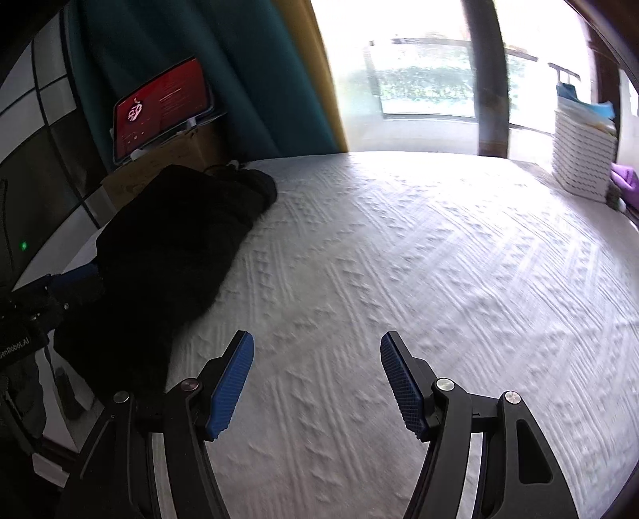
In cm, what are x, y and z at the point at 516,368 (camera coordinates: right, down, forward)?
(12.3, 6.1, 10.6)

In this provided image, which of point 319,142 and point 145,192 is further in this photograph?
point 319,142

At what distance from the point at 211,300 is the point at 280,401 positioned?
12.3cm

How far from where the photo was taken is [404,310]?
0.16m

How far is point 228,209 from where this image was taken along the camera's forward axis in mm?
253

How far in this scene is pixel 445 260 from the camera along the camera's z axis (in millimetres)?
185

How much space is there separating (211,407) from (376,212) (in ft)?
0.78

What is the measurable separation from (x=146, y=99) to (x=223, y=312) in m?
0.50

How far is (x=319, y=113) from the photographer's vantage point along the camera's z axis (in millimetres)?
382

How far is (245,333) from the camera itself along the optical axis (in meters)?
0.11

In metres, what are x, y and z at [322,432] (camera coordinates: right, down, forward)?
(0.003, 0.093, 0.119)

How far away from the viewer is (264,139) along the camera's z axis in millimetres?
458

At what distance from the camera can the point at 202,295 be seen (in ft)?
0.68

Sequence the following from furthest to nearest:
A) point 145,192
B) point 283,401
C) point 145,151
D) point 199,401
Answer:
1. point 145,151
2. point 145,192
3. point 283,401
4. point 199,401

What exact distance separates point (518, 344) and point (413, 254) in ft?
0.38

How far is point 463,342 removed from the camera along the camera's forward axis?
133mm
